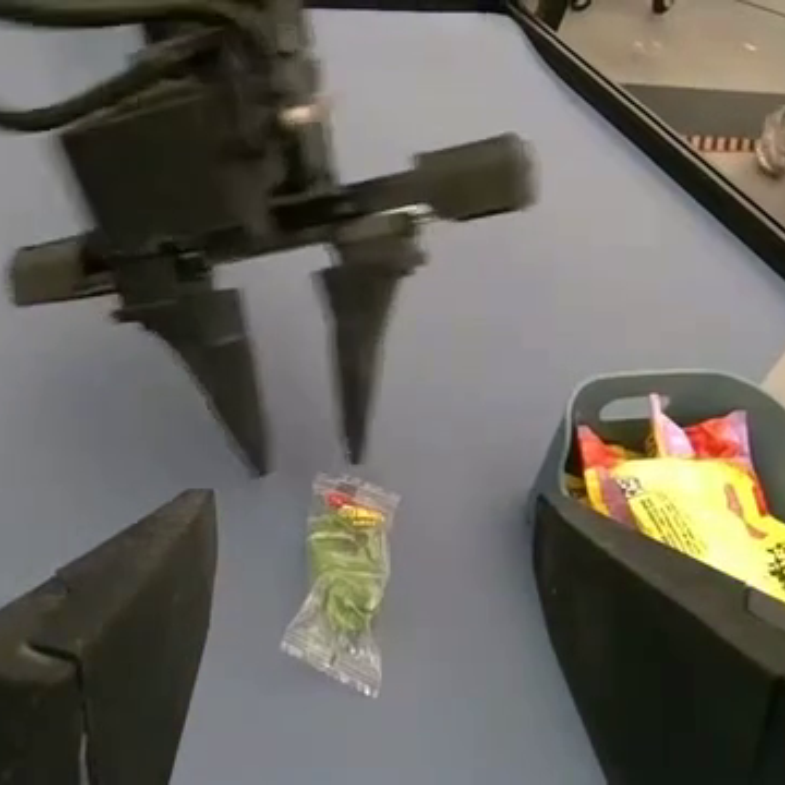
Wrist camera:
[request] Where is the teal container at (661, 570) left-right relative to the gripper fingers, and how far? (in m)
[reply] right by 0.028
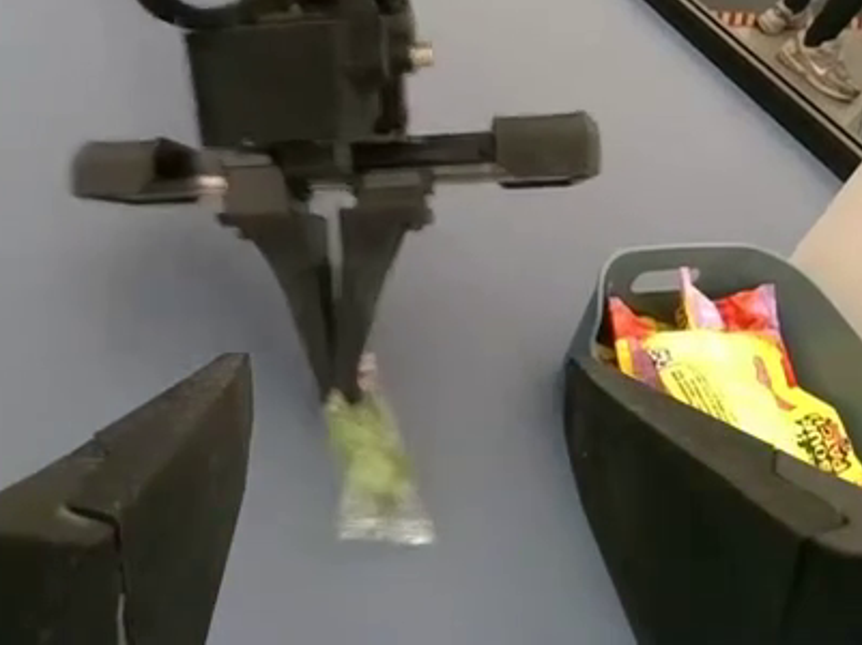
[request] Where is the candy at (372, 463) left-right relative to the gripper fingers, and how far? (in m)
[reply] left by 0.003
